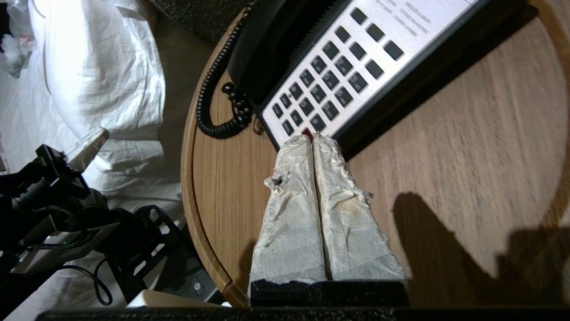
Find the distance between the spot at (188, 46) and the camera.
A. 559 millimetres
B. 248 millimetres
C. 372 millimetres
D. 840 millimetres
A
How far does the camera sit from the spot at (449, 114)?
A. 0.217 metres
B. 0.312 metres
A
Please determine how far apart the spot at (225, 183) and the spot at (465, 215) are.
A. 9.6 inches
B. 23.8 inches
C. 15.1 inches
A
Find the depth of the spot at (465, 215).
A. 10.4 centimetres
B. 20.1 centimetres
B
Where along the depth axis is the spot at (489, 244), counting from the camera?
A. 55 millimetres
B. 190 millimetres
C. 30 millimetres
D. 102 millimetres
B
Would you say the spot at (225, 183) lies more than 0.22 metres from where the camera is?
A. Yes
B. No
A
